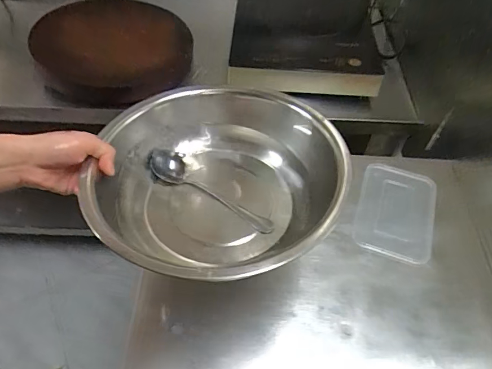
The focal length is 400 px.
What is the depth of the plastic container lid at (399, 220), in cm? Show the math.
Edges: (408, 171), (388, 256)
Real span ≈ 13.7 cm
Span in the image = √((408 − 388)² + (256 − 171)²) = 87 px
Distance = focal length × real span / span in the image = 400 × 13.7 / 87 = 63.0 cm
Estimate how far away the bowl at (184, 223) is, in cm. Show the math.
Edges: (79, 179), (350, 179)
Real span ≈ 31.1 cm
Span in the image = 350 − 79 = 271 px
Distance = focal length × real span / span in the image = 400 × 31.1 / 271 = 45.9 cm
